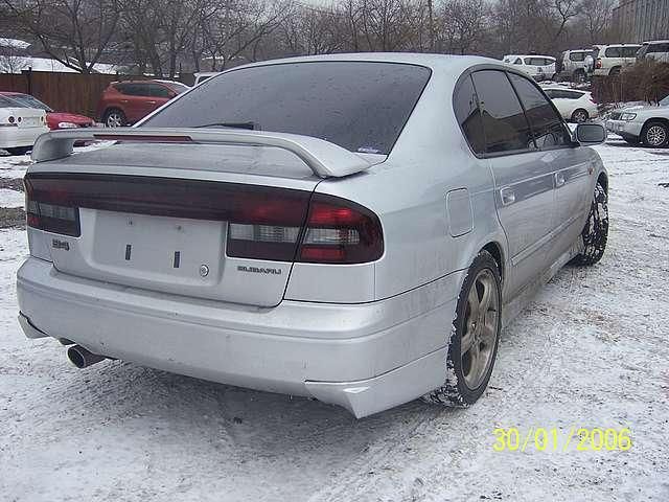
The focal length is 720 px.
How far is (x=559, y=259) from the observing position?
15.7ft

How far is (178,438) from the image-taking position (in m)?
2.88

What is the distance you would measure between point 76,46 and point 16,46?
4937mm

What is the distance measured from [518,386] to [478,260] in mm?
760

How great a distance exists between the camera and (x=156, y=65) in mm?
35750

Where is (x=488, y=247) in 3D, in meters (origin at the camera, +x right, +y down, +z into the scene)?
(0.70, -0.02, 3.24)

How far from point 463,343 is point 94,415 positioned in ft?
5.29

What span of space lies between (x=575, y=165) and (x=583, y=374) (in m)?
1.69

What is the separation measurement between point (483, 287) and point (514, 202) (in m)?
0.51

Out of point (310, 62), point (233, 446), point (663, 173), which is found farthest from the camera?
point (663, 173)

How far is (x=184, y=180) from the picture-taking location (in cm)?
247

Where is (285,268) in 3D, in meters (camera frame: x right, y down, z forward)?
(-0.16, 0.06, 2.37)

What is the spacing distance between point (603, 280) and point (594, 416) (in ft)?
8.02

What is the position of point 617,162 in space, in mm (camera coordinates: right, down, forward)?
(5573, -1741, 14117)

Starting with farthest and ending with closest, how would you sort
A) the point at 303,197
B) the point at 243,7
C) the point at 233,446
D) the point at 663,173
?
the point at 243,7 → the point at 663,173 → the point at 233,446 → the point at 303,197

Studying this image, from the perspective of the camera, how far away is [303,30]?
40.9 meters

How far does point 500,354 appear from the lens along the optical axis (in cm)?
384

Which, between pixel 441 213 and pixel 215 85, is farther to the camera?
pixel 215 85

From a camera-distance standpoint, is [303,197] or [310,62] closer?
[303,197]

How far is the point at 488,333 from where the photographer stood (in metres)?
3.33

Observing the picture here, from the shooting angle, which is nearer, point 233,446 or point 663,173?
point 233,446

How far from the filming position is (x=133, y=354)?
2635 mm

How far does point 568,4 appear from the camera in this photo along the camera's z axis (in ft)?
206
